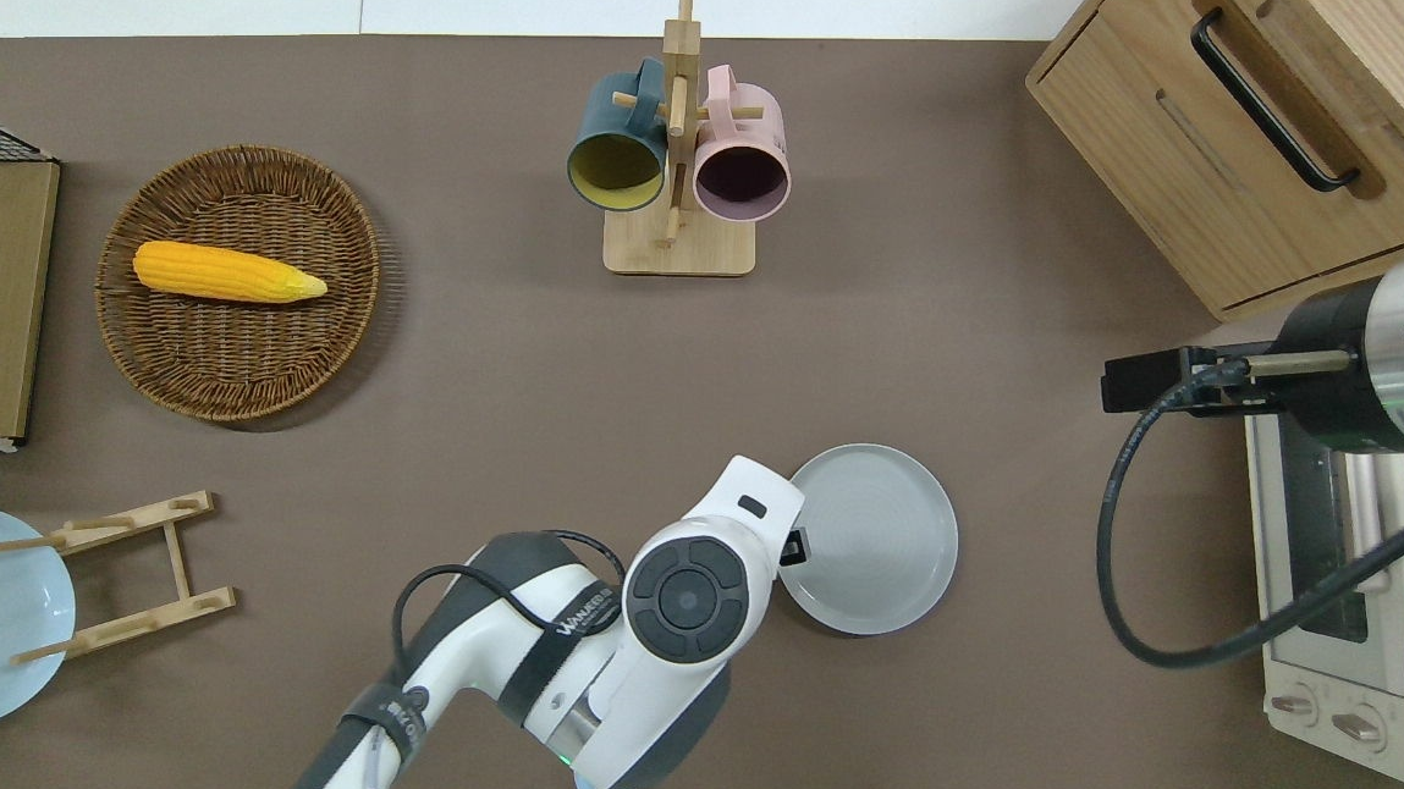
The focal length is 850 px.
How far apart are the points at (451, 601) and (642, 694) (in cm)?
12.7
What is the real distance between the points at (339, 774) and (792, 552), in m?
0.385
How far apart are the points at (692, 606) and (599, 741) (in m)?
0.103
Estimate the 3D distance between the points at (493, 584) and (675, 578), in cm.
11.9
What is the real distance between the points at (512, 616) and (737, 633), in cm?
13.8
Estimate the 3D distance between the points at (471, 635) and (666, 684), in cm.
11.9
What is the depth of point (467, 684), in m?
0.517
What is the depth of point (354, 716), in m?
0.444
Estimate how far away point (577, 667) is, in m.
0.499
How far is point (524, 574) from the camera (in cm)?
51.9
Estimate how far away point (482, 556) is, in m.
0.528
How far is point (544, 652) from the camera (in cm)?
50.1
